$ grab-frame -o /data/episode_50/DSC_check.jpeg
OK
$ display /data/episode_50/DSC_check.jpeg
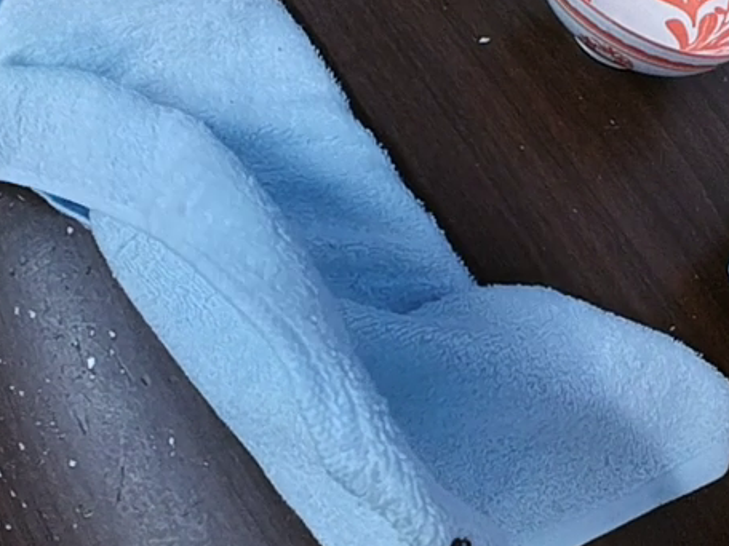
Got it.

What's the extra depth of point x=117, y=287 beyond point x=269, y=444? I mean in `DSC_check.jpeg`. ~1.8 inches
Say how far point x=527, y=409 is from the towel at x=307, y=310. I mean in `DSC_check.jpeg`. ~3.5 inches
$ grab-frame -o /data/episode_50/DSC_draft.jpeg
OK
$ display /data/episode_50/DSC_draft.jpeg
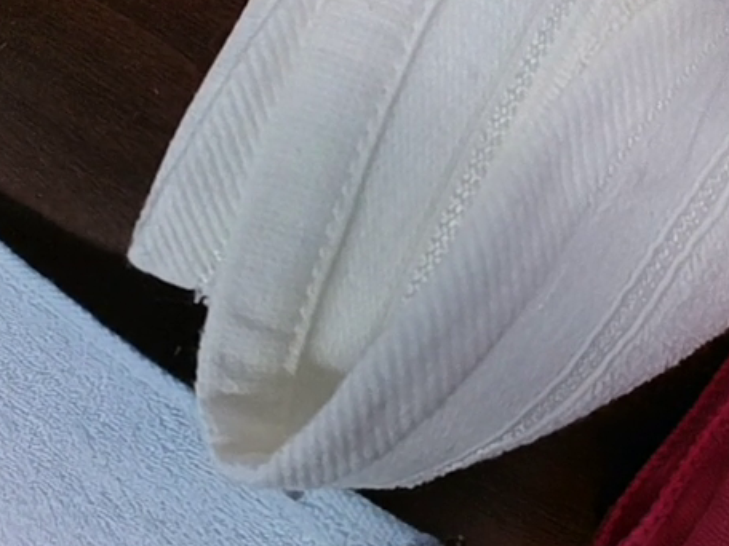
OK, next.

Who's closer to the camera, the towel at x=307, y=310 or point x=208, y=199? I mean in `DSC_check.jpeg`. The towel at x=307, y=310
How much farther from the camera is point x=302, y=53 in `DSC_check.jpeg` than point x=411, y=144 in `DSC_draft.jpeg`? 6.1 inches
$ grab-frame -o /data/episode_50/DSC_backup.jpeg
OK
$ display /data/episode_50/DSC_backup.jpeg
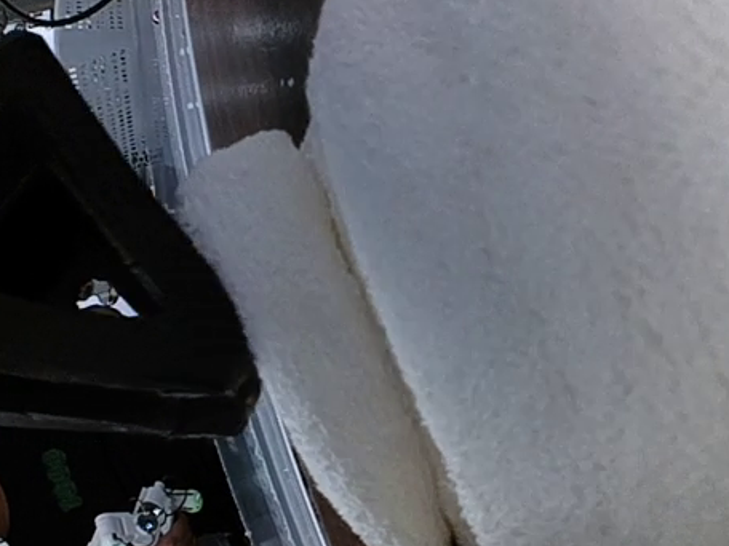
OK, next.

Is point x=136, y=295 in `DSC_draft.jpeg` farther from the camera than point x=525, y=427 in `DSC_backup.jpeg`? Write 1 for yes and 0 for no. 1
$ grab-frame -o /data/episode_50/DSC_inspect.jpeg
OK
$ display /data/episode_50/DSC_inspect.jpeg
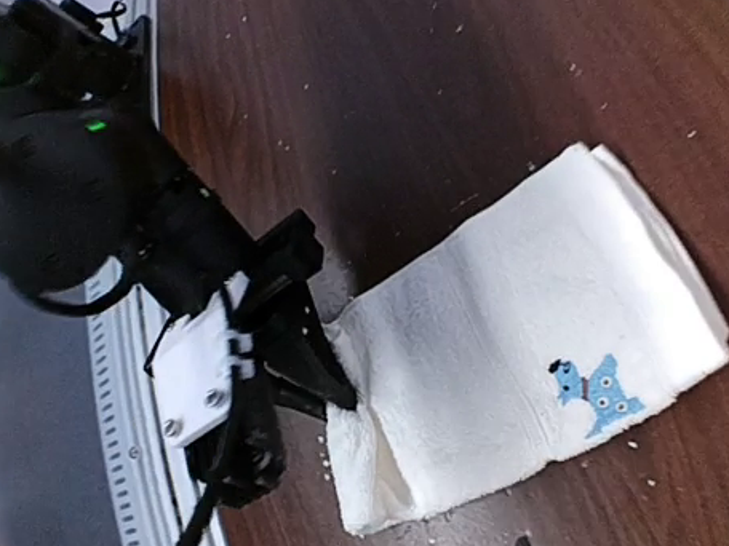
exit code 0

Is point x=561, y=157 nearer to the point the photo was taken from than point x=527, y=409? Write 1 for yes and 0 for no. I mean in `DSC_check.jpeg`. 0
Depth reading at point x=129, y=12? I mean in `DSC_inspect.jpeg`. ~24.8 inches
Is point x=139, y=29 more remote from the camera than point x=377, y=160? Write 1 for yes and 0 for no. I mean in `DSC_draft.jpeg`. 1
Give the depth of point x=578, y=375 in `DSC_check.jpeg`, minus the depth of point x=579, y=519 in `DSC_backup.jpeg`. 4.2 inches
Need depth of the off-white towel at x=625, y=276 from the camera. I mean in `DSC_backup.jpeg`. ~2.6 inches
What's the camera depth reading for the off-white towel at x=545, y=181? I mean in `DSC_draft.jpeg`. ~2.8 inches
